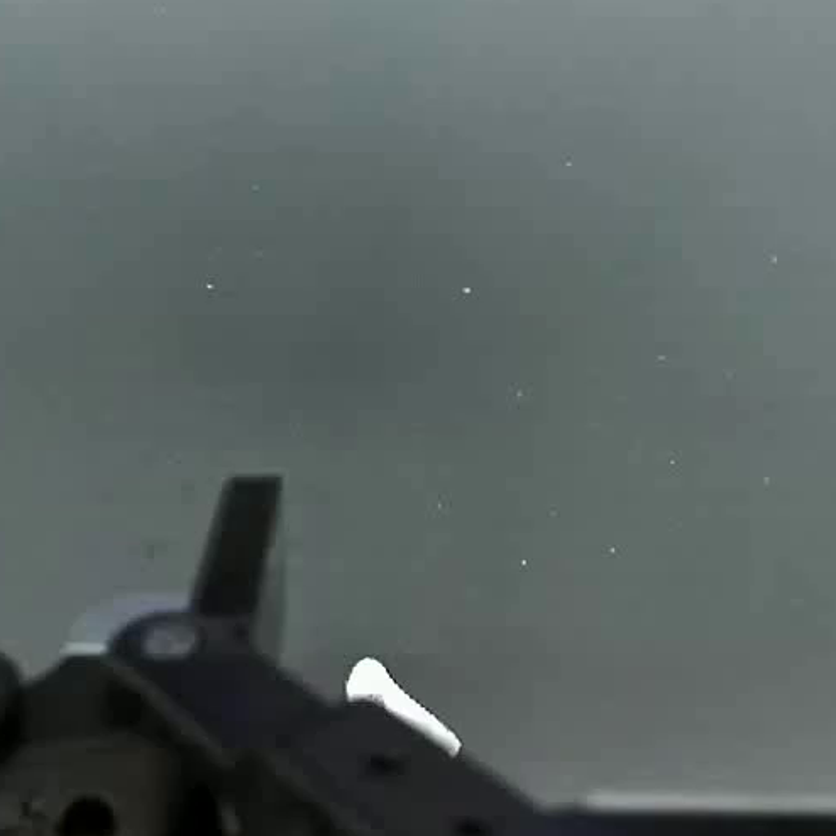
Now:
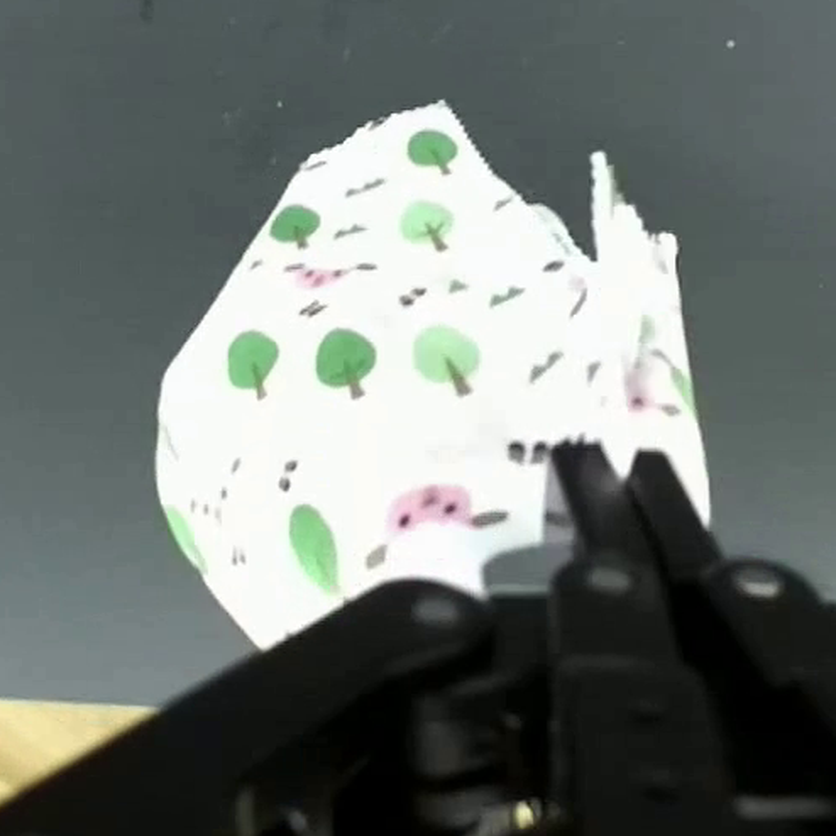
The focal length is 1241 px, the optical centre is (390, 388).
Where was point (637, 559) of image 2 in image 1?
on the gripper
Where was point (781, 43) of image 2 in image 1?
[555, 562]
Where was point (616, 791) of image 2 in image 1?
on the gripper
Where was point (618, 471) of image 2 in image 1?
moved
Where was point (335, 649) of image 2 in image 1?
on the gripper
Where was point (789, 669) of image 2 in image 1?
on the gripper
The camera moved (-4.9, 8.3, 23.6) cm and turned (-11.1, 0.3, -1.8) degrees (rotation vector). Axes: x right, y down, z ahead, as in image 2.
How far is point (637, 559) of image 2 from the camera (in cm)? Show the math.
Match in image 1: it moves with the camera, so can't triangulate
Depth ~ 13.7 cm
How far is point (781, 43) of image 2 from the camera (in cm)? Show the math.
Match in image 1: (555, 562)
Lens distortion: small
Without the rotation = (555, 562) rotated by (11.1, -0.3, 1.8) degrees = (545, 325)
Shift in y = 325 - 43 = 282 px
Pixels from centre = 325 - 388 = -63 px
Depth = (focal length * move down - pixels from centre * move ahead) / shift = (1241 * 8.3 - (-63) * 23.6) / 282 = (10300.3 - (-1486.8)) / 282 = 11787.1 / 282 = 41.8 cm
